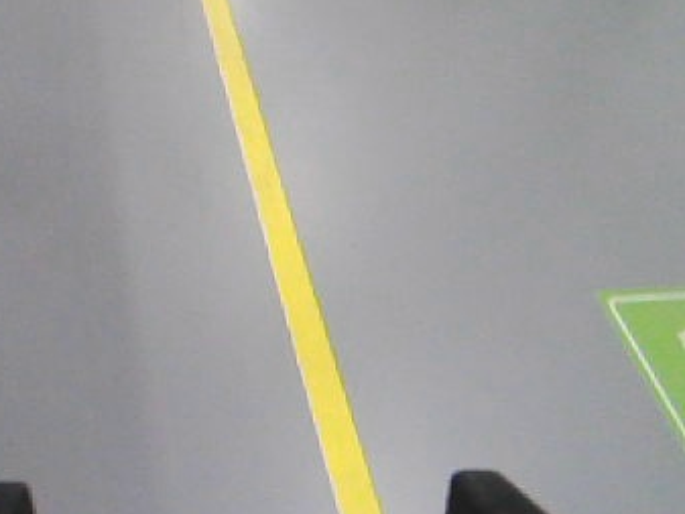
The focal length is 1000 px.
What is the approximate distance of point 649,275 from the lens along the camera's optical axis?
172.2 cm

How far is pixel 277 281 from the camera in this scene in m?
1.550

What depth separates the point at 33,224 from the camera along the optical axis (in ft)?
5.064

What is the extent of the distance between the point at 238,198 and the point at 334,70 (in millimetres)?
465

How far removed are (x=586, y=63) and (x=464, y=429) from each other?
42.56 inches

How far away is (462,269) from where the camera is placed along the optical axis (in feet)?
5.415

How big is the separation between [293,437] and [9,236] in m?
0.559

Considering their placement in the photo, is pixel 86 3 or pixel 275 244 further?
pixel 86 3

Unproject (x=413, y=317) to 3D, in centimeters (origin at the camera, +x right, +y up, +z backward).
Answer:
(10.8, -9.4, -154.6)

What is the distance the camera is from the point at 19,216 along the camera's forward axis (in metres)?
1.549

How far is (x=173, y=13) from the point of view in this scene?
6.811 ft

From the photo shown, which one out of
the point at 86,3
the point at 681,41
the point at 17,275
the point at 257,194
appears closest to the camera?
the point at 17,275

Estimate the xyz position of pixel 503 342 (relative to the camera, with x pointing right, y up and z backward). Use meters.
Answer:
(0.241, -0.130, -1.544)

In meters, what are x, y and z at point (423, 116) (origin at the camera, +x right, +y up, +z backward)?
(0.153, 0.268, -1.952)

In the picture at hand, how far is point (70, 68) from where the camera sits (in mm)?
1871

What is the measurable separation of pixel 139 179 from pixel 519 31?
39.35 inches

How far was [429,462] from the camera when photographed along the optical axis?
1352 mm

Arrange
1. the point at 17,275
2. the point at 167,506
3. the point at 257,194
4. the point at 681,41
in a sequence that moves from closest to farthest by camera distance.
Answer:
1. the point at 167,506
2. the point at 17,275
3. the point at 257,194
4. the point at 681,41

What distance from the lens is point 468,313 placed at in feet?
5.170

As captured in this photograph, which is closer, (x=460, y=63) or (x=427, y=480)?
(x=427, y=480)

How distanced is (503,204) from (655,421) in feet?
1.581

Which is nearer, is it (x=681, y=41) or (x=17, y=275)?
(x=17, y=275)

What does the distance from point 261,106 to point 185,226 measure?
38.2 centimetres
